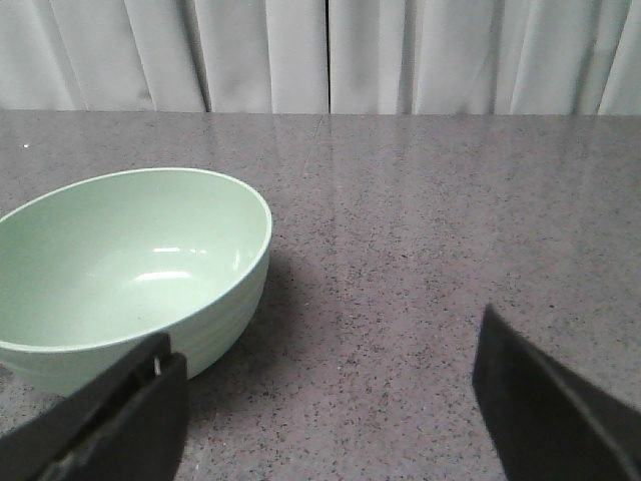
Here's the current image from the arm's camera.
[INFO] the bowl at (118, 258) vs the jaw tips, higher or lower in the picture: higher
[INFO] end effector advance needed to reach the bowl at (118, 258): 28 centimetres
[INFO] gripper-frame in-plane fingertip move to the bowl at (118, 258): 17 centimetres left, 10 centimetres down
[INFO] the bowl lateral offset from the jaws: 17 centimetres left
